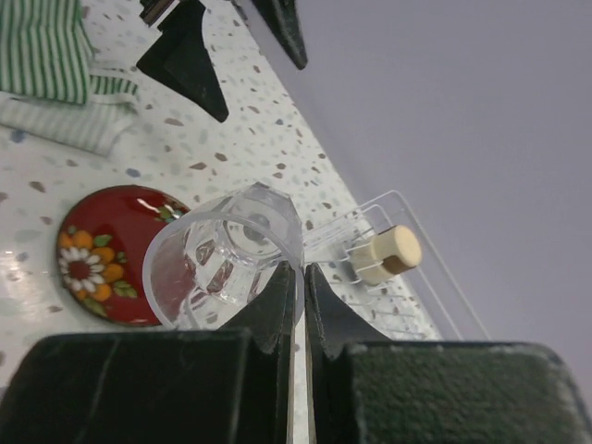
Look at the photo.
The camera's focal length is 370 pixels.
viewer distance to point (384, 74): 625 millimeters.
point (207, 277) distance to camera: 184 millimeters.
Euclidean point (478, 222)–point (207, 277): 545 millimeters.
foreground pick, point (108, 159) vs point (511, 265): Point (108, 159).
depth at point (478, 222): 607 millimeters.
